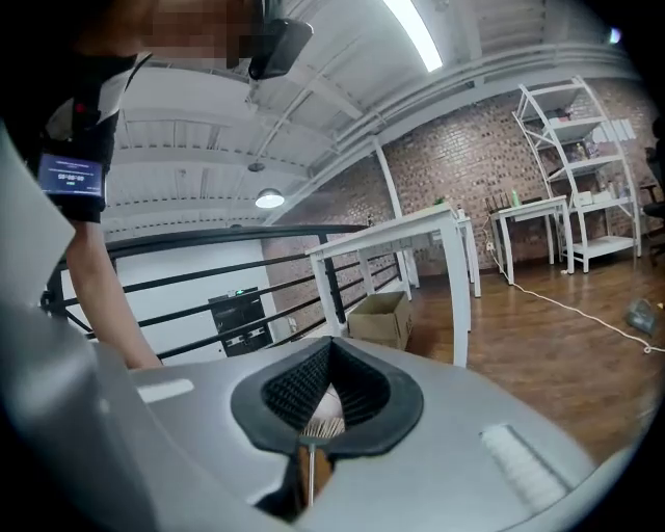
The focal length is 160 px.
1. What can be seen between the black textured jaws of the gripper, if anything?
A thin rod with a tan, comb-like or bristly end is visible between the jaws, though it is unclear exactly what it is.
2. Next, the distance between the point at (290, 122) and the cardboard box at (379, 318). Reply in plain English.
Roughly 257 cm.
3. What's the camera depth reading for the cardboard box at (379, 318)? Reply in plain English.
I'd estimate 82 cm.
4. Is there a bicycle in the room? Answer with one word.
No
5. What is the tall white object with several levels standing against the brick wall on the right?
It is a shelving unit.
